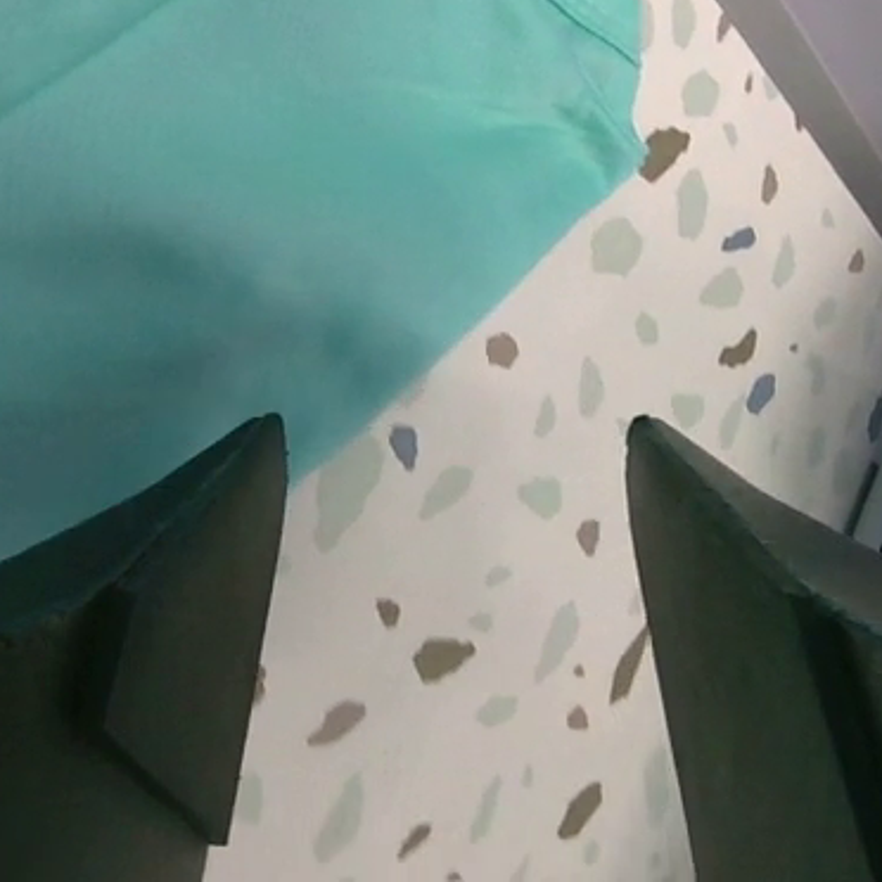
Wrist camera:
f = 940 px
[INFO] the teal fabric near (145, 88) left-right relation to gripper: left
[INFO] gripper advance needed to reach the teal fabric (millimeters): 40
